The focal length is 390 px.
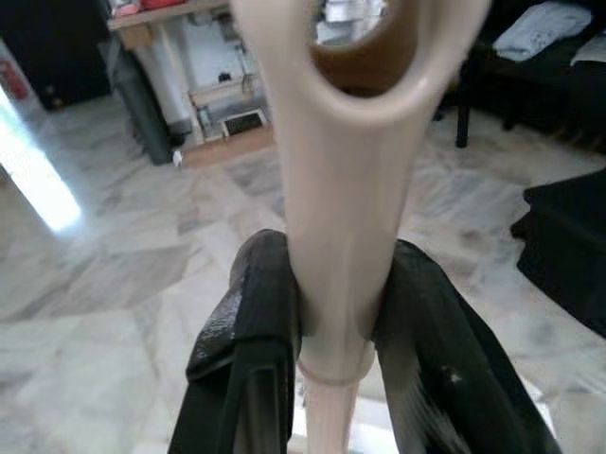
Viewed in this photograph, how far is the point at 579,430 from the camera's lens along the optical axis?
2.469ft

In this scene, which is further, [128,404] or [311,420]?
[128,404]

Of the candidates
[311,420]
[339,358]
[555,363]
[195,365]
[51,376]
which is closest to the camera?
[195,365]

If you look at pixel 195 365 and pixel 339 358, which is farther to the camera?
pixel 339 358

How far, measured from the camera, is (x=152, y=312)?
1.167 m

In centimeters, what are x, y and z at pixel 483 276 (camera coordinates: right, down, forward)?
(48.5, 14.4, 105.4)

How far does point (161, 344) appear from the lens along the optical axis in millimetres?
1059

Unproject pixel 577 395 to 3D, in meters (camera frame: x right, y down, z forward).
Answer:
(0.560, 0.356, 0.796)

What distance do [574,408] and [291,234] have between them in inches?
38.10

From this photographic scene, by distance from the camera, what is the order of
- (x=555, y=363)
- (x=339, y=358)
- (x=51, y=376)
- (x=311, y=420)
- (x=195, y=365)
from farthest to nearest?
(x=51, y=376) > (x=555, y=363) > (x=311, y=420) > (x=339, y=358) > (x=195, y=365)

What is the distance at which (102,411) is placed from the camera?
0.925 metres

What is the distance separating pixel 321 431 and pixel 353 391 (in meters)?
0.036

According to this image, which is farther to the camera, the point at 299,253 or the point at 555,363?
the point at 555,363

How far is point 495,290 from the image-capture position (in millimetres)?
1010

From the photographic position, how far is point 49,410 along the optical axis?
0.954 m

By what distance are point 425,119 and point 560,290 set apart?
1067mm

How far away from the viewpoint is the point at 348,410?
13.0cm

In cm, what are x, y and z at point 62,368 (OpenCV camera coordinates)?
(-66.6, 39.6, 105.2)

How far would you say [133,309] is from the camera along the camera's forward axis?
1190mm

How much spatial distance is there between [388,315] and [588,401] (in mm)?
965

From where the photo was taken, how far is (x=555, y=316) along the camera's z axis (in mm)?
927

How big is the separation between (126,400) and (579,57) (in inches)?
56.21

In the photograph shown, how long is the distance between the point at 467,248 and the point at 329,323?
3.846ft
